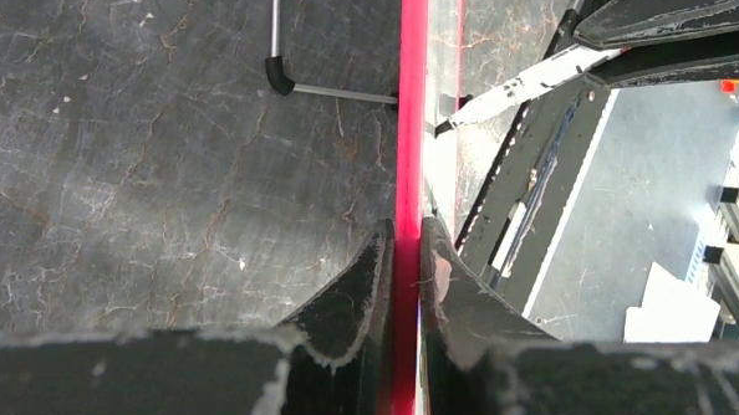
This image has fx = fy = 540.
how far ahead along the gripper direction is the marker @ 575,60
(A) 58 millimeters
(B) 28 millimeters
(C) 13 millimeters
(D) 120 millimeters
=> (A)
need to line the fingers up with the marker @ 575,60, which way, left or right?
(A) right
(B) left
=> (A)
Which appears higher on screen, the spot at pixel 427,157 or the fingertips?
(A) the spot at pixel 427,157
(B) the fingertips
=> (A)
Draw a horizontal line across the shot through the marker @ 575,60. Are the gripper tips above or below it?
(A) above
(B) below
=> (B)
